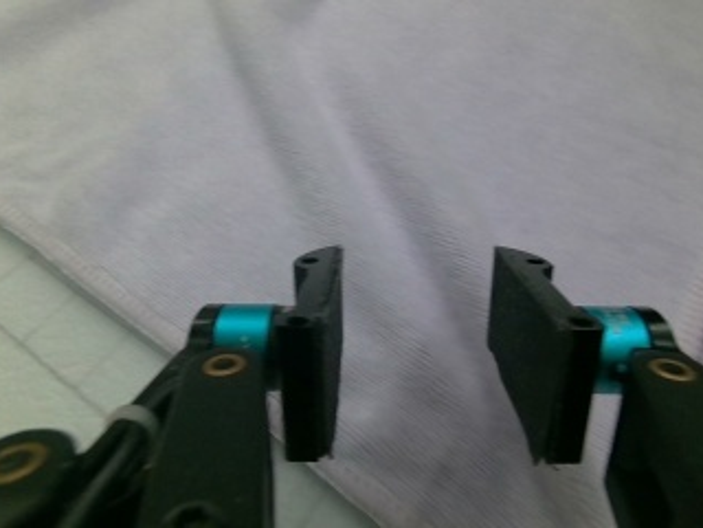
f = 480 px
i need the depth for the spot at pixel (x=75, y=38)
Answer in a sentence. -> The camera is 22.1cm from the spot at pixel (x=75, y=38).
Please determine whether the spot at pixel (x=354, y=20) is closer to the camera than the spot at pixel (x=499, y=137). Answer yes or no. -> No
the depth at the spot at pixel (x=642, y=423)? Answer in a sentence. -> The depth is 6.2cm.
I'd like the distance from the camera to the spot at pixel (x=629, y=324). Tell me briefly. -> Looks like 7.7cm.
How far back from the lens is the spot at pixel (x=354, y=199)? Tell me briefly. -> Roughly 16.3cm.
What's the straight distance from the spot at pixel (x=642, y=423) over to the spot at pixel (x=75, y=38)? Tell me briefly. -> Straight line: 26.2cm.
